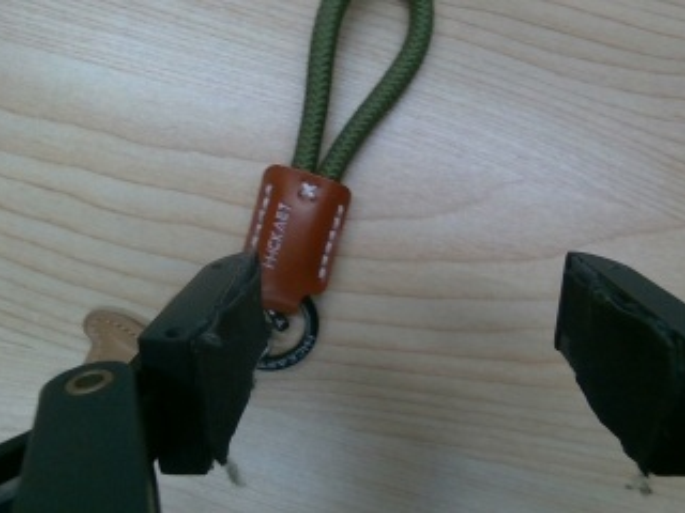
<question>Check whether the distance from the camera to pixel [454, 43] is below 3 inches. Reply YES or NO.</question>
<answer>NO</answer>
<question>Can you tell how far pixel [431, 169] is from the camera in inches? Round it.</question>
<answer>5 inches</answer>
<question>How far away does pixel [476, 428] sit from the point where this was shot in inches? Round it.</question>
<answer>6 inches</answer>
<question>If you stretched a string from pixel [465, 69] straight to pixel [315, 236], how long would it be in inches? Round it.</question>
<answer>3 inches</answer>
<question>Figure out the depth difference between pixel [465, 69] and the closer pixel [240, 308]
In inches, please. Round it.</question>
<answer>2 inches</answer>
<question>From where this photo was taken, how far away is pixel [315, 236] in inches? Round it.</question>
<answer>5 inches</answer>
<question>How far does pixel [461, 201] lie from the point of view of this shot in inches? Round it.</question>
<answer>5 inches</answer>
